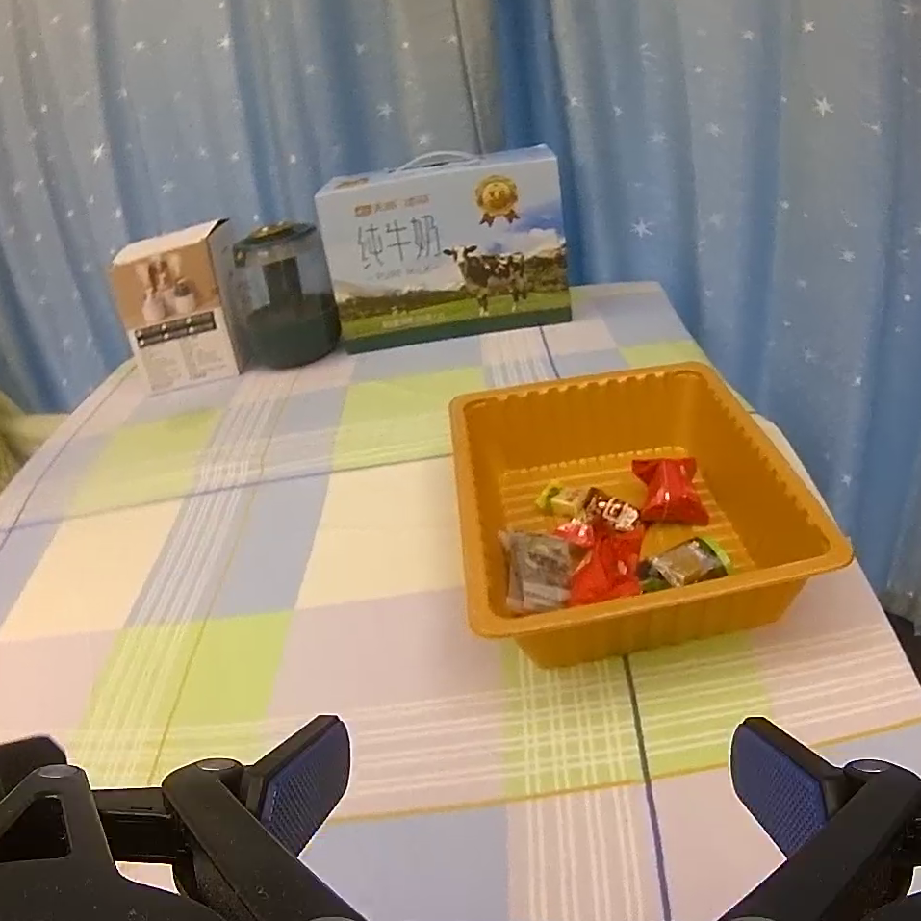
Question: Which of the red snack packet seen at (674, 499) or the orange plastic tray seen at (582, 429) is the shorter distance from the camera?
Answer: The red snack packet is closest.

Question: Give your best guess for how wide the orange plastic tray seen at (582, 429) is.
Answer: My estimate is 218 mm.

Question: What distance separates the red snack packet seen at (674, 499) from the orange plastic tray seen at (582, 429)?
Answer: My estimate is 118 mm.

